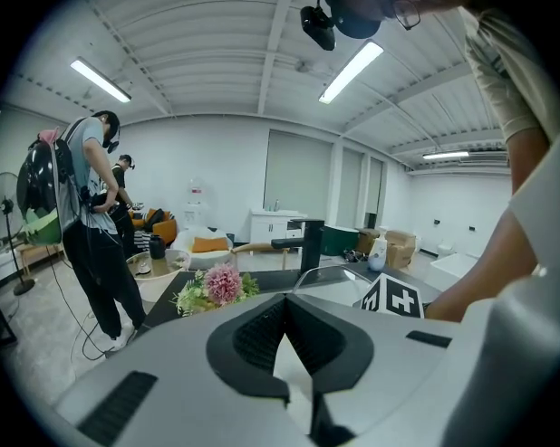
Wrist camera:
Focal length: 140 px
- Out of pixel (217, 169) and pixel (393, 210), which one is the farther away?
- pixel (393, 210)
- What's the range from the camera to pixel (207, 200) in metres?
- approx. 2.50 metres
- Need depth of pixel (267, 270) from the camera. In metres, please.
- approx. 1.76 metres
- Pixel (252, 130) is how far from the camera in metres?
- approx. 2.40 metres
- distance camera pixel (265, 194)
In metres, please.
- approx. 2.81 metres
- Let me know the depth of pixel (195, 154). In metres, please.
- approx. 2.27 metres
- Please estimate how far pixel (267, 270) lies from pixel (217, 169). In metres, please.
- approx. 2.06 metres
